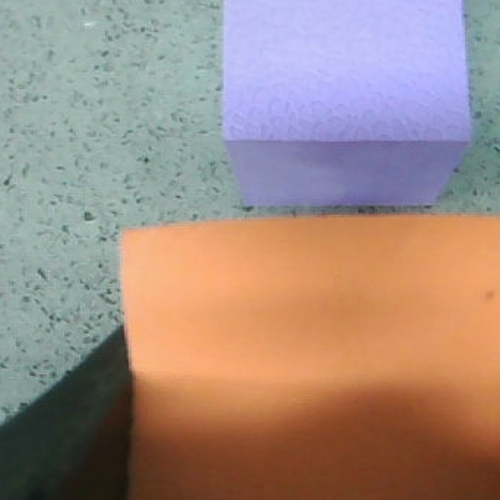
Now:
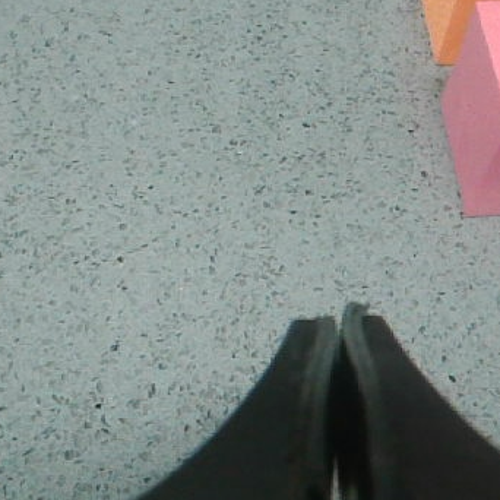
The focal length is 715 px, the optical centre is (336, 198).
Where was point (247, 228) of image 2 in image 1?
out of view
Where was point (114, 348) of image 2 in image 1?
out of view
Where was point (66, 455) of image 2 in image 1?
out of view
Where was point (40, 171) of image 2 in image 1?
out of view
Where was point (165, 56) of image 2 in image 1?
out of view
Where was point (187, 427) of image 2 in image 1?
out of view
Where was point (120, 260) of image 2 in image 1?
out of view
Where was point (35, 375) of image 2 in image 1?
out of view
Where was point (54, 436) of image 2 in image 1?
out of view
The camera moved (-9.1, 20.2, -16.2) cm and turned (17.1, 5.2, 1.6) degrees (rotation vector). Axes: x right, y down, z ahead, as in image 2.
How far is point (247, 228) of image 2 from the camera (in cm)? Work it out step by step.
In image 1: out of view, so can't triangulate
Depth ≈ 27.0 cm
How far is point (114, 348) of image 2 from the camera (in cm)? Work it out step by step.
In image 1: out of view, so can't triangulate
Depth ≈ 24.0 cm
